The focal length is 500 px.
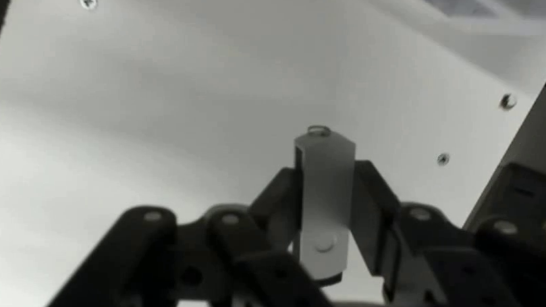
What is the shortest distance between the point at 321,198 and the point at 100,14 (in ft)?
0.49

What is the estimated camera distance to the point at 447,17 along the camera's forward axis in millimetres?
287

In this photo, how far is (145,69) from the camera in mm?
251

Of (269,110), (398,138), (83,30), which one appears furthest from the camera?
(398,138)

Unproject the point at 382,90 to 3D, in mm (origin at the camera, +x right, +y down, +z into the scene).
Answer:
(62, -36, 291)

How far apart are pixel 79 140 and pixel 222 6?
102 mm

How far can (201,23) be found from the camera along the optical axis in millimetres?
252

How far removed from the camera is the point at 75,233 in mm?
267

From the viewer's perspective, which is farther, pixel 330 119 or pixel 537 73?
pixel 537 73

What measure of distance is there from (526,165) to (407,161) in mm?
854

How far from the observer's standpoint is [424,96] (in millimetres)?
301

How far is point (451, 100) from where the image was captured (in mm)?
306

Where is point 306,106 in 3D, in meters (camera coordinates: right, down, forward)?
(0.018, -0.026, 0.281)

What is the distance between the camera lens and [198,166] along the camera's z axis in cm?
27.4

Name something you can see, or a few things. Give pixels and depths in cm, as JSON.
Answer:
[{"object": "shelf", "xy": [175, 82], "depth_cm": 25.8}]

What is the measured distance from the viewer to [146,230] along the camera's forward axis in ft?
0.37

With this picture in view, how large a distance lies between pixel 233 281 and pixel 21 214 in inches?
7.74
